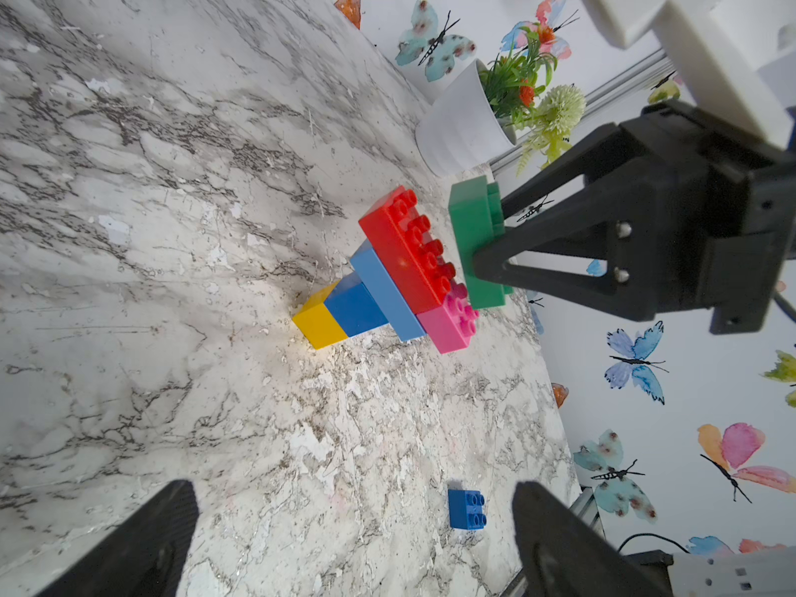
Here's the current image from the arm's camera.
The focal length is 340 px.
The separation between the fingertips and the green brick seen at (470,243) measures 12 cm.
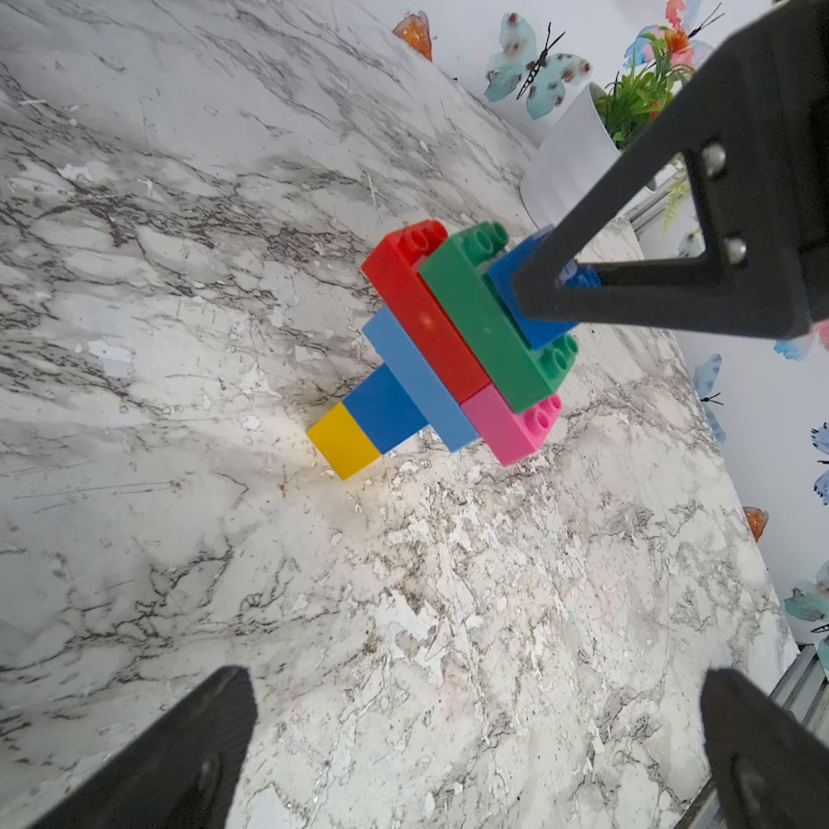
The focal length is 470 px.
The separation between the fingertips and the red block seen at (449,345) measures 11 cm.
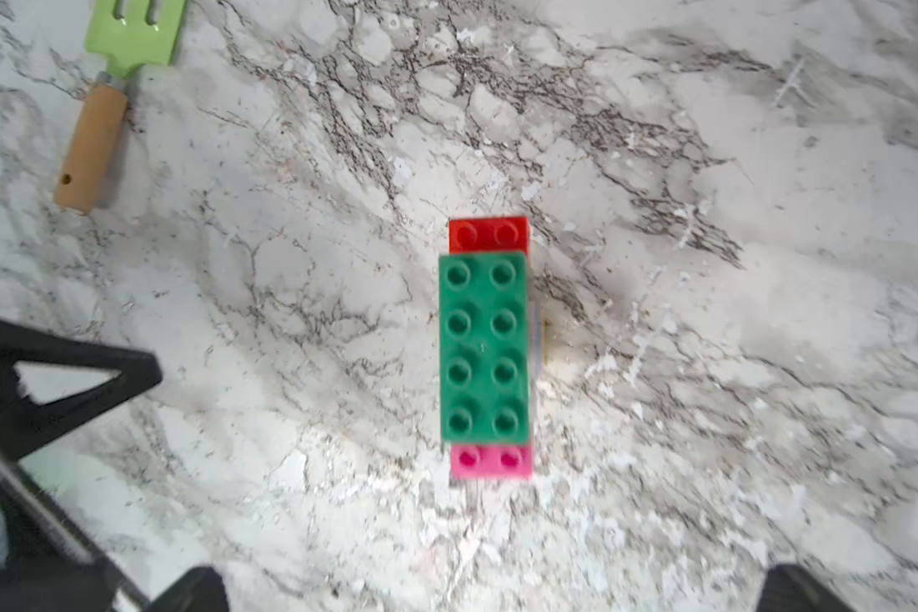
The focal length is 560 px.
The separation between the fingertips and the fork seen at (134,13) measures 44 cm.
